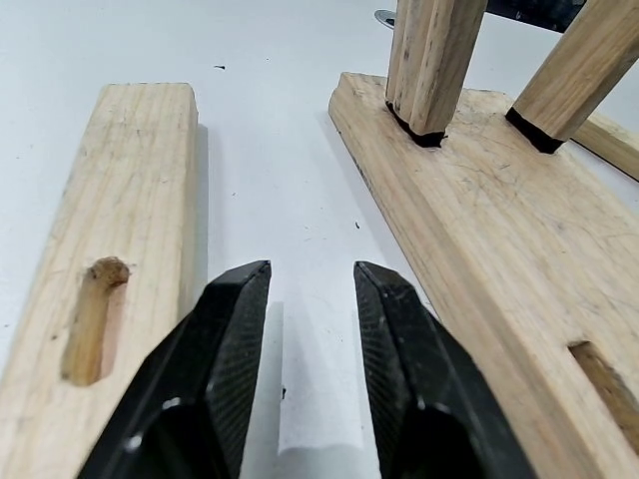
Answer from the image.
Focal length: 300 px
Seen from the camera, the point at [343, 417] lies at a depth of 9.6 centimetres.
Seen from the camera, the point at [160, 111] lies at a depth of 12.2 centimetres.
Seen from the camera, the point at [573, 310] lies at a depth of 10.7 centimetres.
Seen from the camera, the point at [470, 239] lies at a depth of 11.5 centimetres.
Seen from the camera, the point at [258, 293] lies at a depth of 8.6 centimetres.
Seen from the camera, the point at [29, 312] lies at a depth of 7.4 centimetres.
